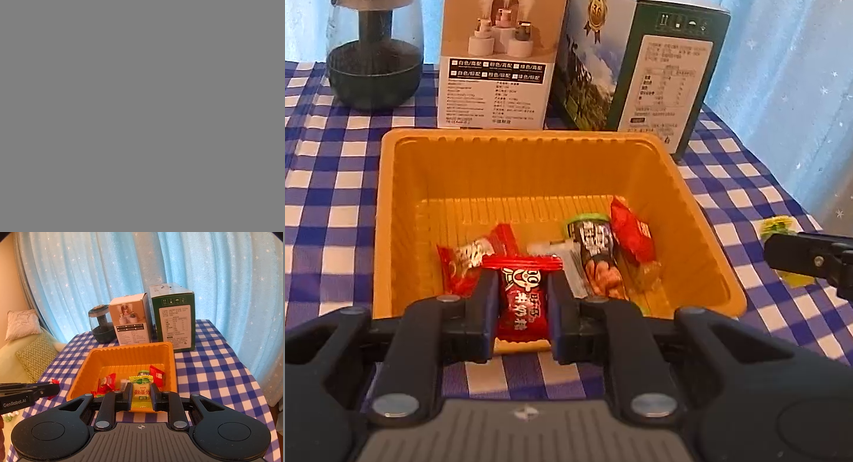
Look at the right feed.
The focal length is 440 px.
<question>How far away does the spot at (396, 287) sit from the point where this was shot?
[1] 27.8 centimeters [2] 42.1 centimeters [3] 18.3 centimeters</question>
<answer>1</answer>
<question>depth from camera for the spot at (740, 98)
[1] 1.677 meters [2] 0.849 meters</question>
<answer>2</answer>
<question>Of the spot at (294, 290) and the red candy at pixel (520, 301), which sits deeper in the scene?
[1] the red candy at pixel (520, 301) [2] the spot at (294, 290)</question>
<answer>2</answer>
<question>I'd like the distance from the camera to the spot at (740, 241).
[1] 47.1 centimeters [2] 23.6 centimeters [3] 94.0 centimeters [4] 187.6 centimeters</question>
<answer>1</answer>
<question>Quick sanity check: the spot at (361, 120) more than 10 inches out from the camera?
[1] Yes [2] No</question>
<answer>1</answer>
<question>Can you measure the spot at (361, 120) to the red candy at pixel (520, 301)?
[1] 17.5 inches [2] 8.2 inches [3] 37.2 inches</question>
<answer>1</answer>
